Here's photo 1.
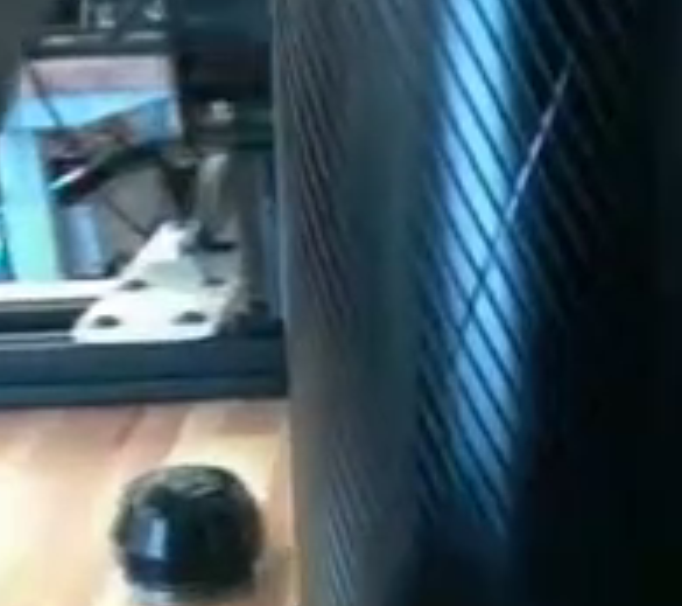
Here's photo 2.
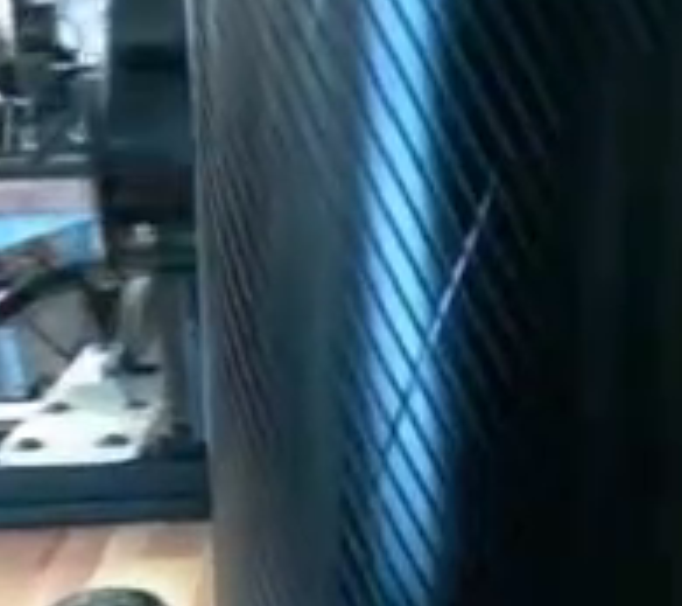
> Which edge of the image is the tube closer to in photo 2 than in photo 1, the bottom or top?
bottom
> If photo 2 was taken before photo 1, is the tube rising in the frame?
yes
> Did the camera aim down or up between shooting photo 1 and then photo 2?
up
